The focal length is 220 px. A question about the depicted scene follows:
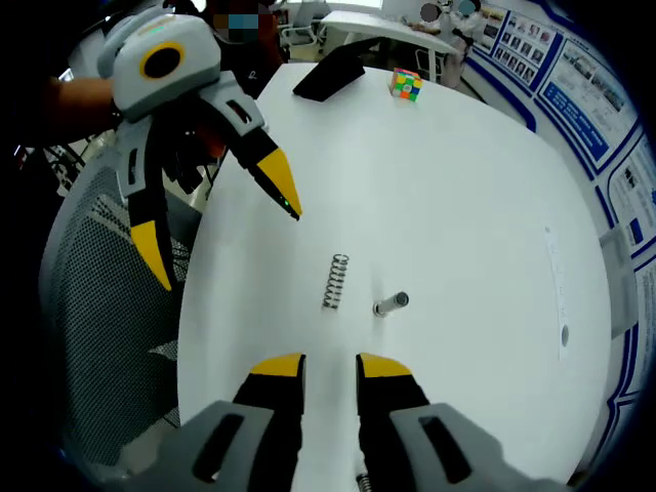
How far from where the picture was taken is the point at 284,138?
28.5cm

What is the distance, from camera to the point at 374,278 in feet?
0.710

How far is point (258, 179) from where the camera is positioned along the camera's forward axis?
0.139m

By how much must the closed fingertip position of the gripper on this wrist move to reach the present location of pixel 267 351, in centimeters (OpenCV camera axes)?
(-6.5, 3.0, 5.8)

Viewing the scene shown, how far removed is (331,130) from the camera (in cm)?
29.6

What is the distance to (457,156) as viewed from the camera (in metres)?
0.302

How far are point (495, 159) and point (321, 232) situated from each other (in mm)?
397

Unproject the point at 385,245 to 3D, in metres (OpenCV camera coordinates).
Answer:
(0.059, -0.009, 0.230)

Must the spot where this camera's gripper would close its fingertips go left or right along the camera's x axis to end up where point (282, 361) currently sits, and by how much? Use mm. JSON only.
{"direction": "left", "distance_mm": 27}

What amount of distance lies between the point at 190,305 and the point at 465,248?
33.0 cm

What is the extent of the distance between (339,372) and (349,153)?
0.886 feet

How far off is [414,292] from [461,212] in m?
0.140

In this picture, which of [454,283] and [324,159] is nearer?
[454,283]

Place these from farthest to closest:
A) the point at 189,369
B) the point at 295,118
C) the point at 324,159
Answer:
the point at 295,118, the point at 324,159, the point at 189,369

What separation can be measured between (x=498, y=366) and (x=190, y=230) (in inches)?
16.48

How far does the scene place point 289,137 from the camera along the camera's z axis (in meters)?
0.286

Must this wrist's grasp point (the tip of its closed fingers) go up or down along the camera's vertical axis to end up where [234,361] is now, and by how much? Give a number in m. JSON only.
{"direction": "down", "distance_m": 0.043}

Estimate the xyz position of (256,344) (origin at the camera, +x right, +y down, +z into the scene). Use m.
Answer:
(-0.072, 0.087, 0.185)

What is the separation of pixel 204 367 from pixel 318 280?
153 millimetres

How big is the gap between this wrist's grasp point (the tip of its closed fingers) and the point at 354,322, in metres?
0.076

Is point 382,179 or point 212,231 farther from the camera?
point 382,179

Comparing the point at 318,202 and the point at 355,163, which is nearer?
the point at 318,202

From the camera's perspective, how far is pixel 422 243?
23.4 cm

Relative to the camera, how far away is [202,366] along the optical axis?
171 millimetres

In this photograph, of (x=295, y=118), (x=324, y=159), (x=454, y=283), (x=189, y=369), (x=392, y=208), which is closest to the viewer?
(x=189, y=369)

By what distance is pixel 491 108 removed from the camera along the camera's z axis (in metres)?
0.437

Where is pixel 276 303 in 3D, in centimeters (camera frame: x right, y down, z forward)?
(-5.4, 4.8, 20.1)
